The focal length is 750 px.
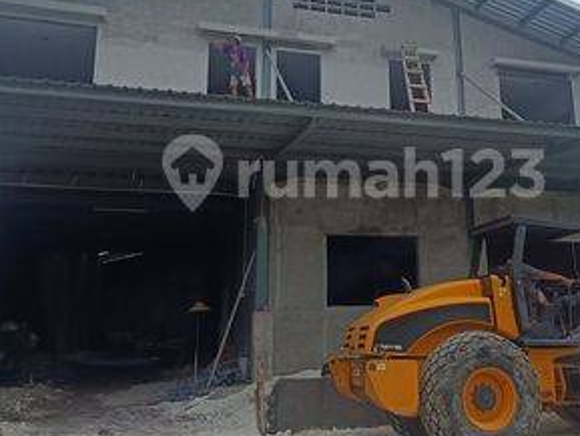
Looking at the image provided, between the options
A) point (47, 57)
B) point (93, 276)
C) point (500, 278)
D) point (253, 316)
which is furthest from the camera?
point (93, 276)

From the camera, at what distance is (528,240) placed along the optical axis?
9163 mm

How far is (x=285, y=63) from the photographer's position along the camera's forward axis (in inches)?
598

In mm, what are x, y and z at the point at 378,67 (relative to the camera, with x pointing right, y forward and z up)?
(1807, 14951, 3071)

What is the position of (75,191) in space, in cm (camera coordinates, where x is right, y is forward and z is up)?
(-409, 1476, 53)

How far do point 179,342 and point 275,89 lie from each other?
13.0 meters

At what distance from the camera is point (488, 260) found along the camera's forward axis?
9306 millimetres

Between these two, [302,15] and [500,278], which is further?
[302,15]

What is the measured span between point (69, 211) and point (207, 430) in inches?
341

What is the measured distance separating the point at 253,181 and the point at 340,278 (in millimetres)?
2920

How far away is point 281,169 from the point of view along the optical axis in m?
13.1

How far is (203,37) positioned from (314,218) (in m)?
4.12

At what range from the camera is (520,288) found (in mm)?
8039

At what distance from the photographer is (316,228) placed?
13.3 meters

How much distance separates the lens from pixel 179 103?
381 inches

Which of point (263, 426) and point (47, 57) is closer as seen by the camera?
point (263, 426)

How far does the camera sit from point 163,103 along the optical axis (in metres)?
9.65

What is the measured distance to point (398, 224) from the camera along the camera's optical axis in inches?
543

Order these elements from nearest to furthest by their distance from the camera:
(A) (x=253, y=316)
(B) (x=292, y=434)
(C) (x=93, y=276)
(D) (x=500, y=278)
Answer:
(D) (x=500, y=278), (B) (x=292, y=434), (A) (x=253, y=316), (C) (x=93, y=276)

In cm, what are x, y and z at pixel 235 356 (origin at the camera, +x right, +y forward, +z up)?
(-104, 1522, -273)

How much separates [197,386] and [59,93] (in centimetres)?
646

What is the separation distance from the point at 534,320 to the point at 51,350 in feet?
61.8
